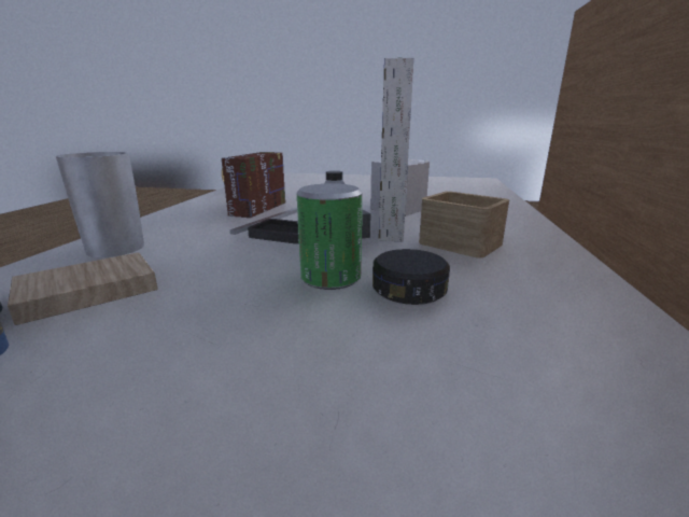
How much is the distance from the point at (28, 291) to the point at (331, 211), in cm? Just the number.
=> 31
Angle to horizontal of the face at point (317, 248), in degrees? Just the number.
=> 90
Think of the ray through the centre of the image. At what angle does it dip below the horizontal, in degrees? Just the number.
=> 21
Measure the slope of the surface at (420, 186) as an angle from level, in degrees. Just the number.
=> 90
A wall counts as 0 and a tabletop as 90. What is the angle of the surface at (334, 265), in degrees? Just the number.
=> 0
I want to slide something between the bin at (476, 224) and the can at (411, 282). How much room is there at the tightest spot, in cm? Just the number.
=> 10
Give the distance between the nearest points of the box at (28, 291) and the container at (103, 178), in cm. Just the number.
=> 7
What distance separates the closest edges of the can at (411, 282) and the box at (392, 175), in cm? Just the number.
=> 13
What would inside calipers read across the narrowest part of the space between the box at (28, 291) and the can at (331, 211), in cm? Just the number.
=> 16
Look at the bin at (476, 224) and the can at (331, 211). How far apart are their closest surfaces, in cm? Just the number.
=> 15
